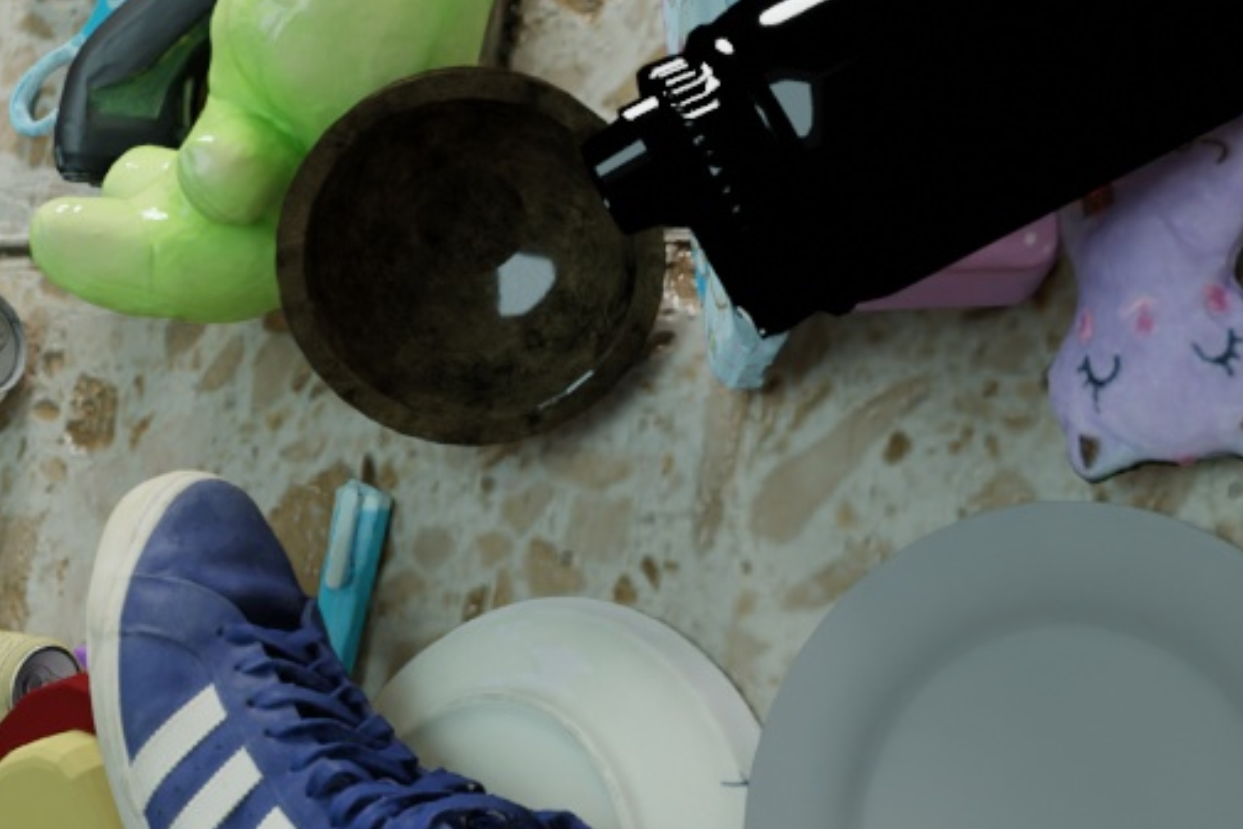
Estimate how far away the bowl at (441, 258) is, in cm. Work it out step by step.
Edge pixels: (275, 256), (665, 256)
True size ≈ 12.5 cm
Size in the image = 665 − 275 = 390 px
Focal length ≈ 2260 px
Depth = focal length × true size ÷ size in the image = 2260 × 12.5 ÷ 390 = 72.4 cm
